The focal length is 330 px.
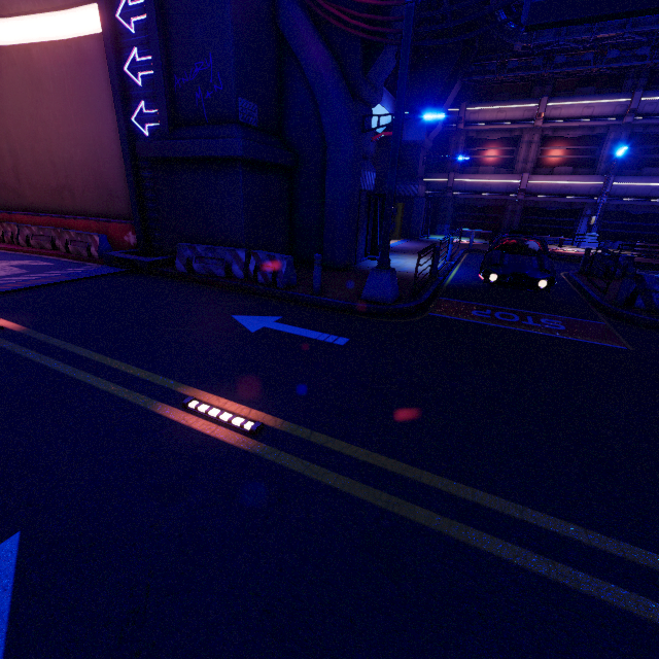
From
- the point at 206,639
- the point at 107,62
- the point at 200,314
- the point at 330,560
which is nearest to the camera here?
the point at 206,639

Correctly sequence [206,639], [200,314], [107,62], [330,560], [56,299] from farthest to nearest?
[107,62], [56,299], [200,314], [330,560], [206,639]

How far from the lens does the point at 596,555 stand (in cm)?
277

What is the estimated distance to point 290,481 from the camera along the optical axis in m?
3.34

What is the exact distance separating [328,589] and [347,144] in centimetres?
1182

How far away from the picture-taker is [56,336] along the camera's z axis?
248 inches

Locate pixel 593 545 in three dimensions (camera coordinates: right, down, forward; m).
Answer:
(2.28, 1.87, 2.85)

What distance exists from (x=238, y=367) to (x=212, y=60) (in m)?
9.72

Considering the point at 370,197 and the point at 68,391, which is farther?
the point at 370,197

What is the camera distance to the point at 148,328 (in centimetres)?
682

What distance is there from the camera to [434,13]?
8.77 meters

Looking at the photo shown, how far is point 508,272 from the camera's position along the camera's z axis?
32.6 feet

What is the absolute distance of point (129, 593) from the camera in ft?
7.72

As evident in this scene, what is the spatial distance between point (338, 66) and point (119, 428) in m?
12.8

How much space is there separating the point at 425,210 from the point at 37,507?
86.5ft

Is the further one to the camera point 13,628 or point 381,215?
point 381,215

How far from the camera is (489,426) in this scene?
14.1 feet

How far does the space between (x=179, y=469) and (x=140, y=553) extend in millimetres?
876

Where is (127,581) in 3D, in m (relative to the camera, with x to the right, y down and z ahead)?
(-1.49, 1.85, 2.42)

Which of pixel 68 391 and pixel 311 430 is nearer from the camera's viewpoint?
pixel 311 430

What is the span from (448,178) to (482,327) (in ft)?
72.5

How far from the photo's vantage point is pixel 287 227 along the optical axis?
42.1 ft

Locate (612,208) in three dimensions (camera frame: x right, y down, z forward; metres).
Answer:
(19.62, -8.40, 22.88)
